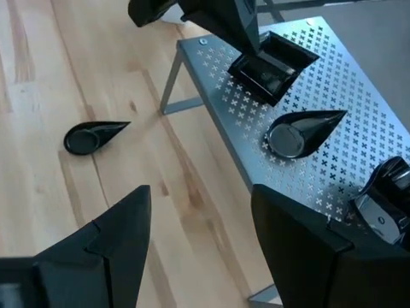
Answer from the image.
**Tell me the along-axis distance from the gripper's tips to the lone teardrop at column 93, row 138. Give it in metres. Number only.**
0.29

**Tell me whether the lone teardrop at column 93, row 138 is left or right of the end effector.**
left

